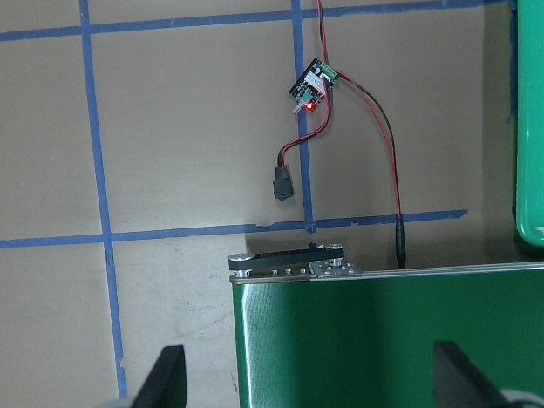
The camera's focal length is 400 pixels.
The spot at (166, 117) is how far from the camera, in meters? 0.467 meters.
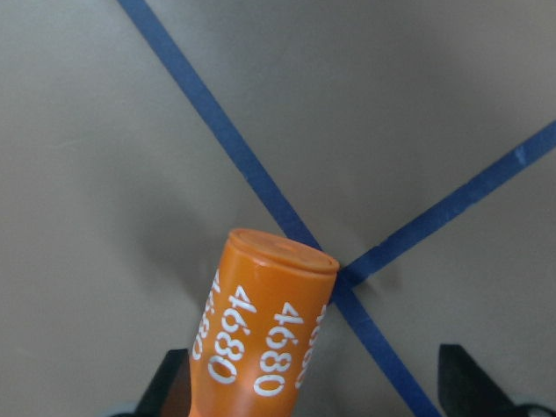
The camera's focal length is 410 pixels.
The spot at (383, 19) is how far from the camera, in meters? 0.179 meters.
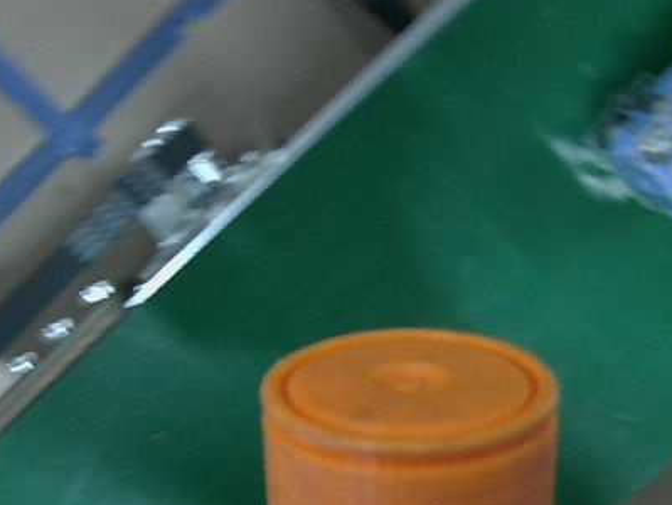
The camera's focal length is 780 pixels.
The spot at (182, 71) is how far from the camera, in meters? 0.264 meters.
